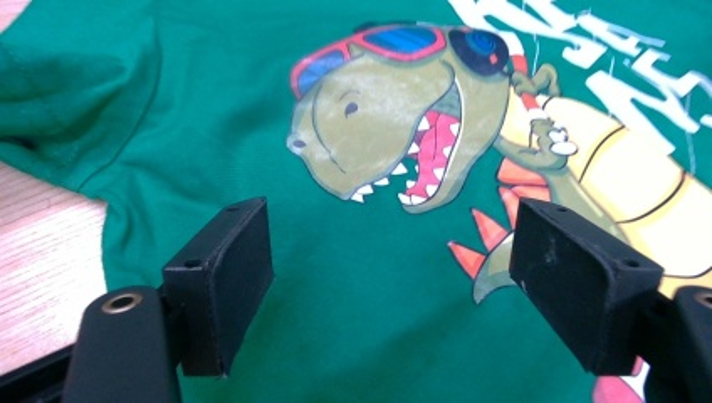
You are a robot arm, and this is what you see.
- What's the length of the vector from the dinosaur at <395, 126> to the surface at <442, 311>? Tell me briefly.
- I get 0.072 m.
- How much distance separates the camera from the dinosaur at <395, 126>? Tell me briefly.
- About 0.144 m.
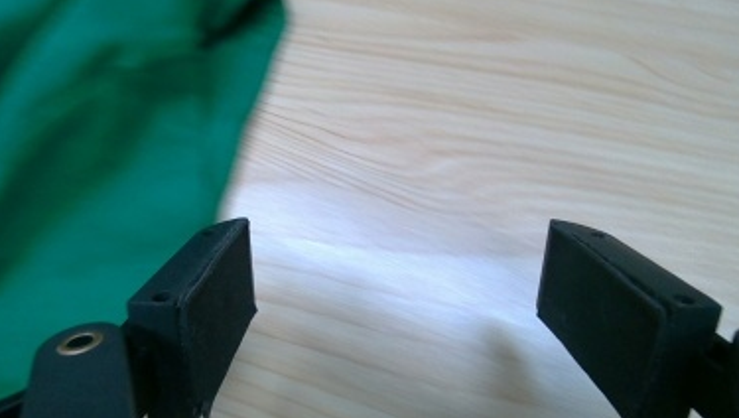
- What's the length of the vector from the green cloth at <60, 158> to the surface at <375, 257>? Tell me briefly.
- I get 0.121 m.
- How much distance separates the camera from the surface at <611, 73>? Tell me briefly.
- About 0.167 m.
